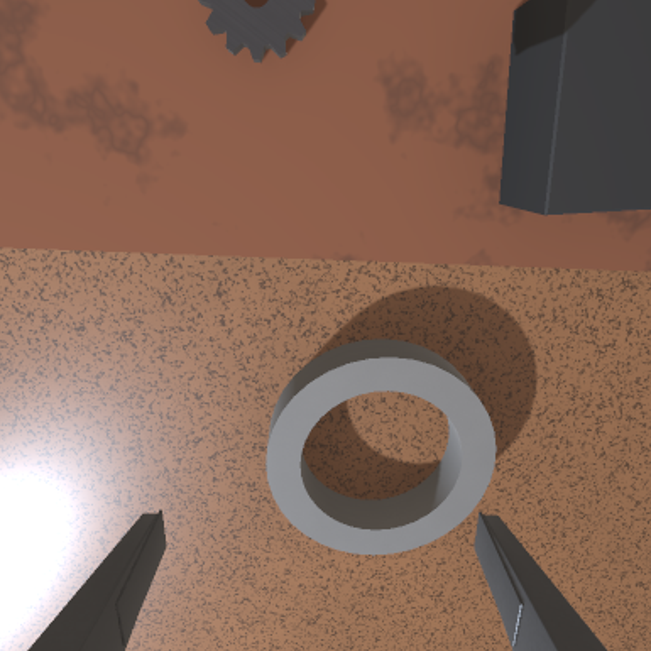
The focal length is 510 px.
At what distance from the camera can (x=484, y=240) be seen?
0.229 metres

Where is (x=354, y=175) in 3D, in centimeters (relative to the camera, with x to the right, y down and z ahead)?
(1.2, -6.1, 21.9)

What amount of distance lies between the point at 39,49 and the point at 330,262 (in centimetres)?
13.5

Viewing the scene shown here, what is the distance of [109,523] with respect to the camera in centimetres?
26.8

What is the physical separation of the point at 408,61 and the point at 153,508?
0.241 metres

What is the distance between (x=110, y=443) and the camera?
253 mm

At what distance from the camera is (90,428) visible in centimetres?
25.0

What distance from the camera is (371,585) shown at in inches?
11.34

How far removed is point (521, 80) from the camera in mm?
197

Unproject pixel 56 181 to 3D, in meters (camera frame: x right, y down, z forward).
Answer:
(-0.109, -0.057, 0.215)

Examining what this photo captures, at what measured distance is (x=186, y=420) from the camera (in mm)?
251

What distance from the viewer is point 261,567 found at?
11.05 inches

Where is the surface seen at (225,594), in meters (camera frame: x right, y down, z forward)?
(-0.058, 0.156, 0.286)

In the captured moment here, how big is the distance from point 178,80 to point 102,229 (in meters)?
0.067

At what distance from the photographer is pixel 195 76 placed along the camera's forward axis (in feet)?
0.675
